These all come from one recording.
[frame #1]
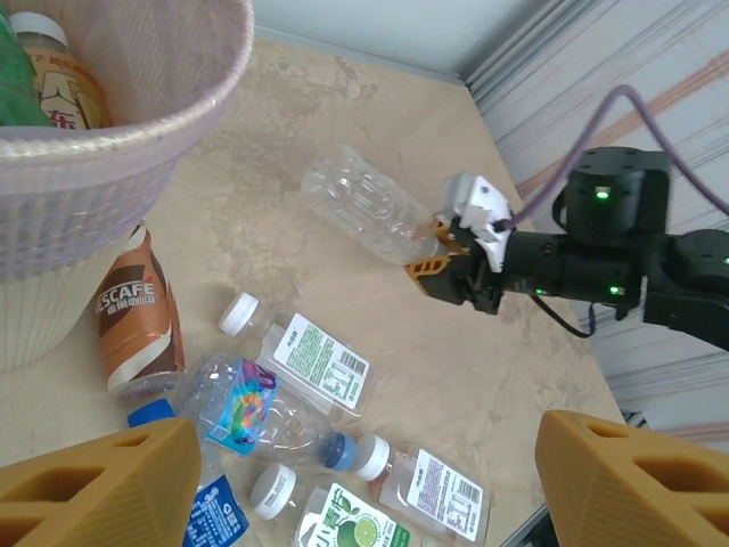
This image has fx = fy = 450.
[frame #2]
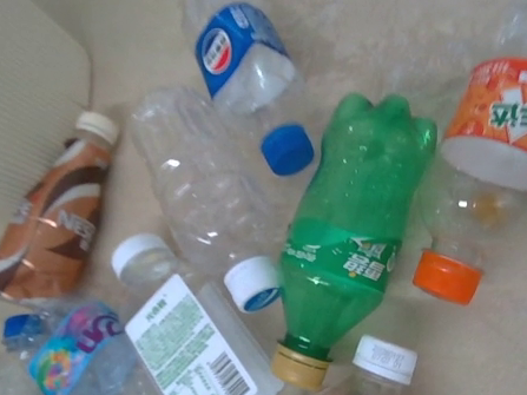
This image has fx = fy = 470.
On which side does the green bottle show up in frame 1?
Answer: left
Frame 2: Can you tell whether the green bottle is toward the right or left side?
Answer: right
